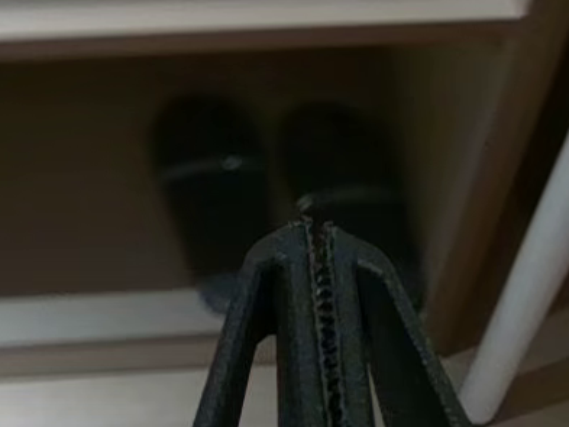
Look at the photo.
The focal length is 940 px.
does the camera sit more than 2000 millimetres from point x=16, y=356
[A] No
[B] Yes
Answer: A
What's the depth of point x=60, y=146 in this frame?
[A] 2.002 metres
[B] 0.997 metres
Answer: B
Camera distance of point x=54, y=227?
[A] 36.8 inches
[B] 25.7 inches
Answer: A
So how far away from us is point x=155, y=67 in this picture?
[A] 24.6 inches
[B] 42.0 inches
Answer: B
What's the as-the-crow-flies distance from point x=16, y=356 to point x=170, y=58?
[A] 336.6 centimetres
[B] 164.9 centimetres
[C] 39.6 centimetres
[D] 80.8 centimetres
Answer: C
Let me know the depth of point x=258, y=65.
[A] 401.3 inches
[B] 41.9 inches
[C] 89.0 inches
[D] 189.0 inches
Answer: B
